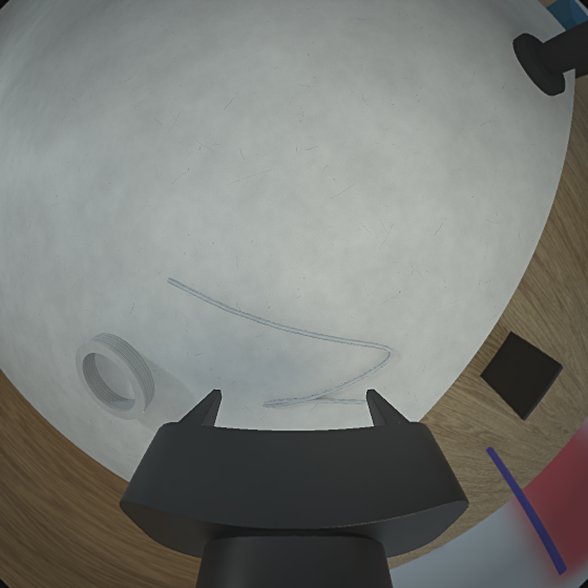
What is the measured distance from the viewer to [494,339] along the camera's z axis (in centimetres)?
108.1

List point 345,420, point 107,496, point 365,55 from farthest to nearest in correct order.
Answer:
point 107,496 → point 345,420 → point 365,55

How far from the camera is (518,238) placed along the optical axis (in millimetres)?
183

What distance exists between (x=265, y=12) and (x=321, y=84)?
4.27 inches

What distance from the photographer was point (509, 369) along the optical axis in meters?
0.96

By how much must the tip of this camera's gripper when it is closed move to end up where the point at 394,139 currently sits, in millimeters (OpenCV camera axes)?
(80, -186, 19)

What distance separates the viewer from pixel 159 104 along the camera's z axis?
15.7 centimetres

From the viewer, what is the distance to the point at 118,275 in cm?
20.1

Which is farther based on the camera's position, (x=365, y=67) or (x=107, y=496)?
(x=107, y=496)

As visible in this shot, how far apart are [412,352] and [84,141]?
389mm

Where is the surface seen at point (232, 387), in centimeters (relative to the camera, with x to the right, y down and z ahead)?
(-5.9, 9.1, 22.9)

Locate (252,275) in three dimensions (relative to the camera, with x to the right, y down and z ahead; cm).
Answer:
(-3.3, -1.5, 19.9)

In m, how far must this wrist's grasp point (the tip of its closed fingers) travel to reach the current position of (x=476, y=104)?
0.30

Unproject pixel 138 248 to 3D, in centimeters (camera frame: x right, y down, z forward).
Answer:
(-13.8, -4.0, 19.4)

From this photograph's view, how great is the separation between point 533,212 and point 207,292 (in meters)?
0.34

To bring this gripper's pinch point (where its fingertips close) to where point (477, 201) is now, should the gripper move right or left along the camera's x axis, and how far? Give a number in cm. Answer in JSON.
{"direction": "right", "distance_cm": 16.4}

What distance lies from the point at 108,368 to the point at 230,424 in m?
0.16

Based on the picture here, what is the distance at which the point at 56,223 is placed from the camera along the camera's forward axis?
18.5cm

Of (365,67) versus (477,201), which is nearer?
(365,67)

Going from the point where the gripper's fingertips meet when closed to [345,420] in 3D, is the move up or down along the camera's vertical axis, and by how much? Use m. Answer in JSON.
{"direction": "down", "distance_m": 0.069}

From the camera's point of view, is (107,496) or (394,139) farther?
(107,496)

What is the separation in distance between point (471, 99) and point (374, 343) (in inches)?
10.06

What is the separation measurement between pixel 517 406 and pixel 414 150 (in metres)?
1.34

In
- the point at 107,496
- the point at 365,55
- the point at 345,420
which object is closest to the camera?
the point at 365,55

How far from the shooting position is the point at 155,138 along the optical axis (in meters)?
0.17

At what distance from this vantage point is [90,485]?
358 mm

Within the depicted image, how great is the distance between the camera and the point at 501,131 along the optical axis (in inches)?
6.05
